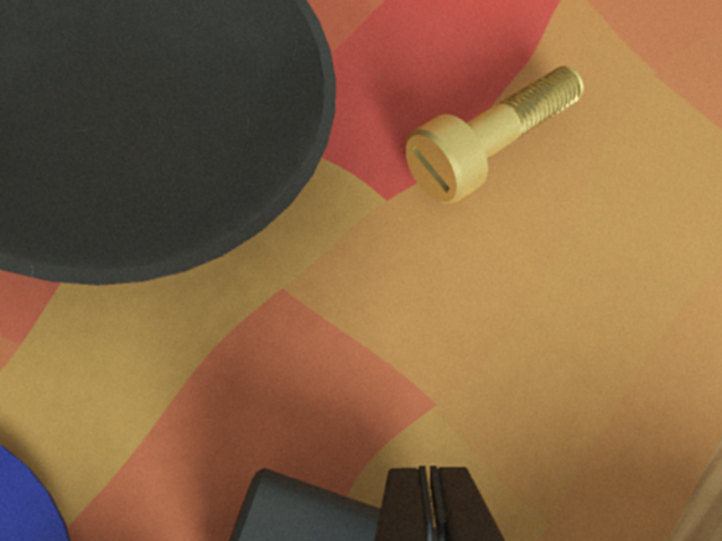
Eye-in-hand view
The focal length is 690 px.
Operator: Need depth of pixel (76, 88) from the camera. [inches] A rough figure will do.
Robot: About 7 in
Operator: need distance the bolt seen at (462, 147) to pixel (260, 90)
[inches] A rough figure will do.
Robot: About 2 in
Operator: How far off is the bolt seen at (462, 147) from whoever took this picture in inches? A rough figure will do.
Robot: About 7 in
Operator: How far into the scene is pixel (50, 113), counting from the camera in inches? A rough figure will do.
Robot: About 7 in
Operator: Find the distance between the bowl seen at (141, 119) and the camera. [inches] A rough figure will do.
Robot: About 7 in
